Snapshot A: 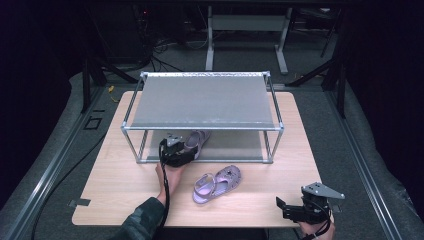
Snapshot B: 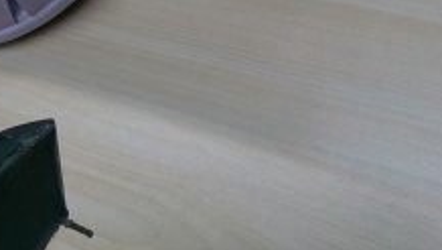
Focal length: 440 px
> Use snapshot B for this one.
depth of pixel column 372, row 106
About 0.172m.
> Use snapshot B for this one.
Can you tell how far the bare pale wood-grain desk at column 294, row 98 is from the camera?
About 0.180m.
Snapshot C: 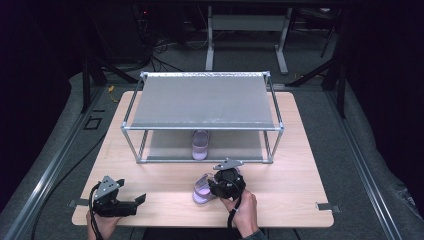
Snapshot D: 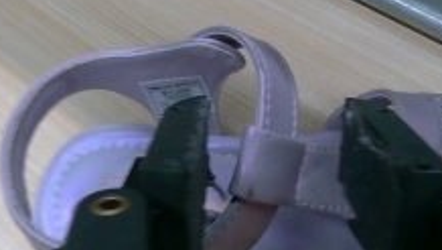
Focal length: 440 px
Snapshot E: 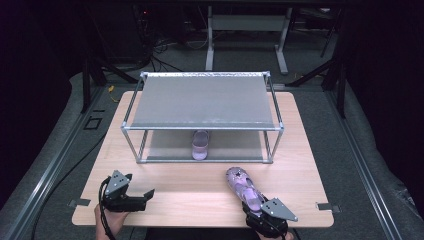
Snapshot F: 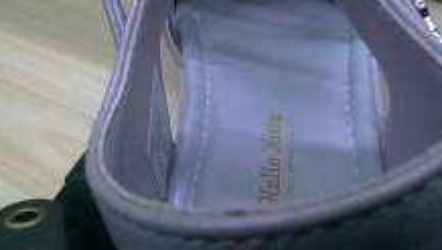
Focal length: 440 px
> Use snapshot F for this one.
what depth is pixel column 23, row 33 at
About 0.208m.
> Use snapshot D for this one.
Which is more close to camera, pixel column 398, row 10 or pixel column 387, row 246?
Pixel column 387, row 246.
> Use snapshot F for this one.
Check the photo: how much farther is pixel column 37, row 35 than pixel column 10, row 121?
About 0.035m.
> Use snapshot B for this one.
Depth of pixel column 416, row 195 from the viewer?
About 0.151m.
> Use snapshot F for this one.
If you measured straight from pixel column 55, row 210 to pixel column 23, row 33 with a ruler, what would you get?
About 0.162m.
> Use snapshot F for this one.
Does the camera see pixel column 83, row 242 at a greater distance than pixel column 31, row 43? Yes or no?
No.
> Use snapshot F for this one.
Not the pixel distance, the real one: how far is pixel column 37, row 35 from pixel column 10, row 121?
About 0.053m.
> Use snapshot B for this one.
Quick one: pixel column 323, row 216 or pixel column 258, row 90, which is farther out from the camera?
Pixel column 258, row 90.
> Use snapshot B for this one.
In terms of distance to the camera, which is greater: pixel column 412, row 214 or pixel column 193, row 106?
Pixel column 193, row 106.
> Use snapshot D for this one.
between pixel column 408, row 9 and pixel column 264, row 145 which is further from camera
Pixel column 408, row 9.
